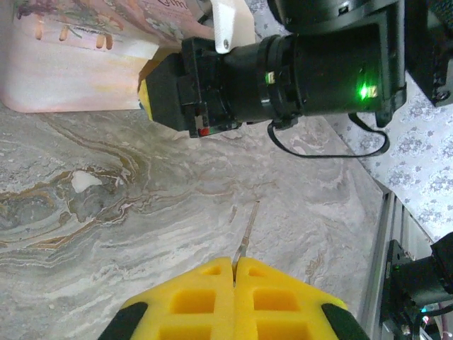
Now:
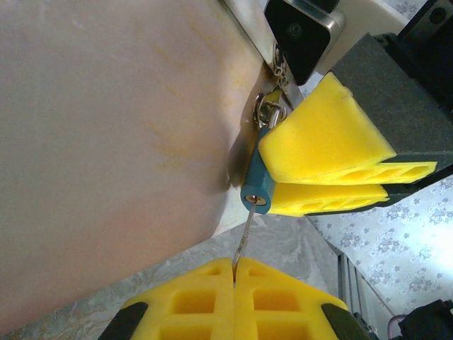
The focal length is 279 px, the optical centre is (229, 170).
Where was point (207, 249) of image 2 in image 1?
[247, 165]
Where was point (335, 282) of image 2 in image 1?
[376, 213]
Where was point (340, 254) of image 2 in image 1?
[388, 192]
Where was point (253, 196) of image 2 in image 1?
moved
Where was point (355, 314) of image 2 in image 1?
[393, 242]
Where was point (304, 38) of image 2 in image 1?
out of view
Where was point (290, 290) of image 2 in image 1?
on the gripper
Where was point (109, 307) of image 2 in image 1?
[169, 189]
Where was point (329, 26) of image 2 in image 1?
out of view
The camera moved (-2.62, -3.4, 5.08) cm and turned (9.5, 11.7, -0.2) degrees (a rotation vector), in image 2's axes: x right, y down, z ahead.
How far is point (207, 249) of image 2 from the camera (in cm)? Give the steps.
In image 1: (247, 165)
Lens distortion: small
With the camera's turn undone = (247, 165) rotated by (-9.5, -11.7, 0.2) degrees = (189, 212)
Disparity in y = 212 - 249 = -37 px
Pixels from centre = 212 - 170 = 42 px
Depth = (focal length * move down - pixels from centre * move ahead) / disparity = (279 * (-3.4) - 42 * 5.08) / (-37) = (-948.6 - 213.36) / (-37) = -1161.96 / (-37) = 31.4 cm
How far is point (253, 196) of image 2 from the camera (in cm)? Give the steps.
In image 1: it moved, so can't triangulate
Depth ~ 10.7 cm
